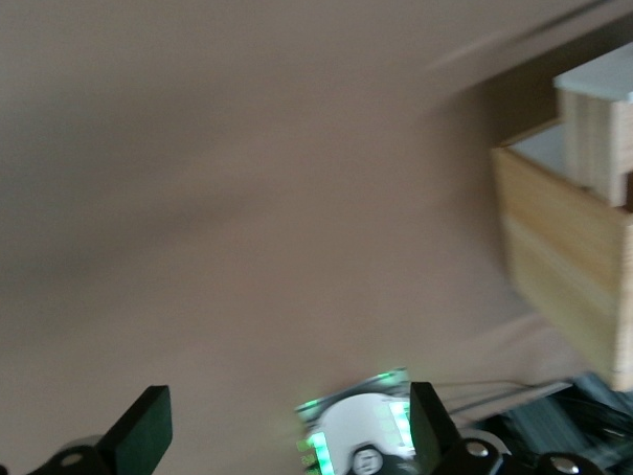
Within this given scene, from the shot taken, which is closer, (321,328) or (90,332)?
(90,332)

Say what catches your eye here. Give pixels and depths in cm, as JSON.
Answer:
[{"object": "cabinet", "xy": [566, 254], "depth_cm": 44.6}]

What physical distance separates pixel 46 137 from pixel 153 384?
37.4cm

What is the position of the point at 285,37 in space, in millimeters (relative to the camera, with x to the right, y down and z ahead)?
(-30, -193, 390)

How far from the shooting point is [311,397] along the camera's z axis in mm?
685

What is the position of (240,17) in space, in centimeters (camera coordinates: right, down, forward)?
(-7.1, -20.4, 37.3)

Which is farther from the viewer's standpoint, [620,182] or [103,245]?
[103,245]

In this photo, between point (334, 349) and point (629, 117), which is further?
point (334, 349)

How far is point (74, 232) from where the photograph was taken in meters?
0.449

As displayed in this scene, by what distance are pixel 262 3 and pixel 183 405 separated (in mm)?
567

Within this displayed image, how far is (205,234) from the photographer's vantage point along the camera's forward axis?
484 millimetres

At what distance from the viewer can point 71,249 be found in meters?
0.459

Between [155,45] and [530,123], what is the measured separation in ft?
1.418

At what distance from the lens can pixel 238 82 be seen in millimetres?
402

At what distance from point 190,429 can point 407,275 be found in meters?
0.435

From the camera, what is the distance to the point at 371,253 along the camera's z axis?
549 mm

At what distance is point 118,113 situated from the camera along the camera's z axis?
394 mm

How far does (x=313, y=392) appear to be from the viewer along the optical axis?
67.9cm
